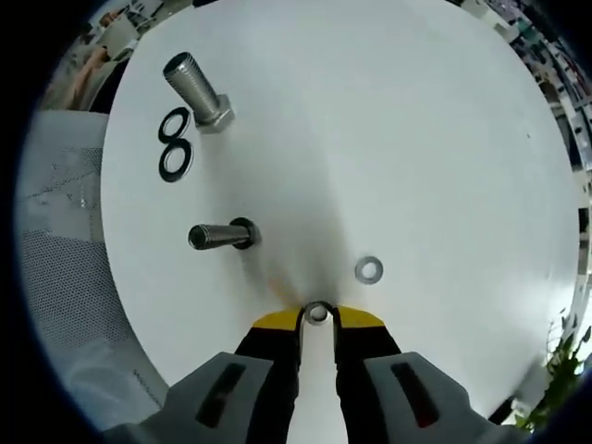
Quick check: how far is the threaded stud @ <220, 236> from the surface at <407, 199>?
119 millimetres
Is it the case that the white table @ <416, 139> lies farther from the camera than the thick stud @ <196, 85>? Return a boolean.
True
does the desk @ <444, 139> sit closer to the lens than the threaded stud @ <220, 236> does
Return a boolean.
False
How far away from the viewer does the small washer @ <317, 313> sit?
121 millimetres
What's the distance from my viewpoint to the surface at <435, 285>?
124 millimetres
